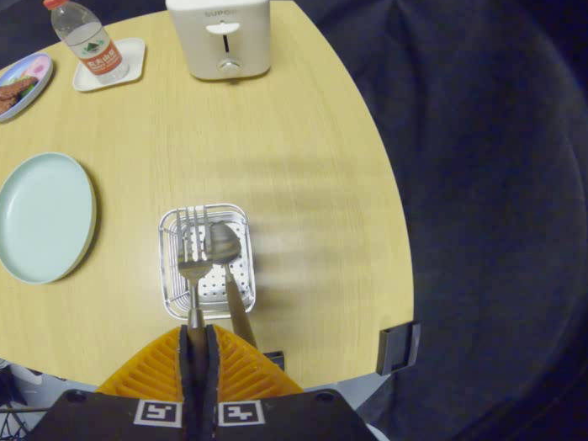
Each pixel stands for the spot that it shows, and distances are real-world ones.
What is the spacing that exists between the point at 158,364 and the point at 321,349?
25.3 centimetres

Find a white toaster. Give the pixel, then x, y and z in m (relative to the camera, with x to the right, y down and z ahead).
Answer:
[219,20], at (-0.057, -0.258, 0.217)

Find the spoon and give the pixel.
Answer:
(225, 244)

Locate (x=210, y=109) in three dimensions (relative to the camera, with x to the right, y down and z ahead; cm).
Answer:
(-10.9, -18.2, 34.3)

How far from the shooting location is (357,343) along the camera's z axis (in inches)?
11.85

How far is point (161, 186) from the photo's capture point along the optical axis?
30.8 centimetres

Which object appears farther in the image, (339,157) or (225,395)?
(339,157)

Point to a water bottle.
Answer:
(87,41)

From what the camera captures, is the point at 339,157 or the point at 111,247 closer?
the point at 111,247

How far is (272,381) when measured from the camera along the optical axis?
8.4 cm

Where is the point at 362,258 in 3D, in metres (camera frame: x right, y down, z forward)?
(0.088, 0.053, 0.325)

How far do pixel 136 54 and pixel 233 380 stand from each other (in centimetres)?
53.9

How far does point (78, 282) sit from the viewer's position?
0.261 meters

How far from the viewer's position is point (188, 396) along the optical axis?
67mm

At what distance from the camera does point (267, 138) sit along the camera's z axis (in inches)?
13.54

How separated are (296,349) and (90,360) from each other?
10.65 inches

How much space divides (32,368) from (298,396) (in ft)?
1.490

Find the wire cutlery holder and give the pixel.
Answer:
(166, 273)

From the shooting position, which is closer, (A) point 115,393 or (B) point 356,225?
(A) point 115,393

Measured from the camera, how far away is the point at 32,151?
27.8 cm

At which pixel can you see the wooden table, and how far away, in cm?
(280, 155), 34.1 cm

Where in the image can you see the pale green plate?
(45, 218)

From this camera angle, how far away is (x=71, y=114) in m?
0.303
